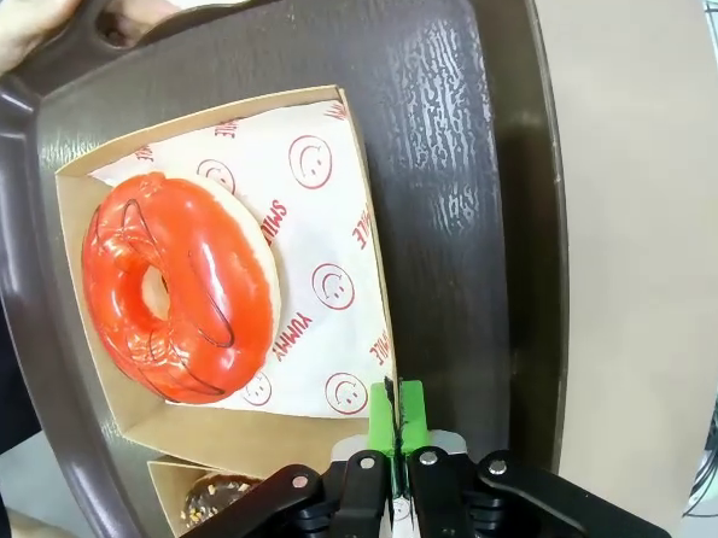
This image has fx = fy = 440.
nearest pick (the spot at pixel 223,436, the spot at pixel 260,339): the spot at pixel 260,339
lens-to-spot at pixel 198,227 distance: 13.0 cm
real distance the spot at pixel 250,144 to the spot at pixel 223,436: 12.2 cm
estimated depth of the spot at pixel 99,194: 16.9 cm
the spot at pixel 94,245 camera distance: 14.7 cm
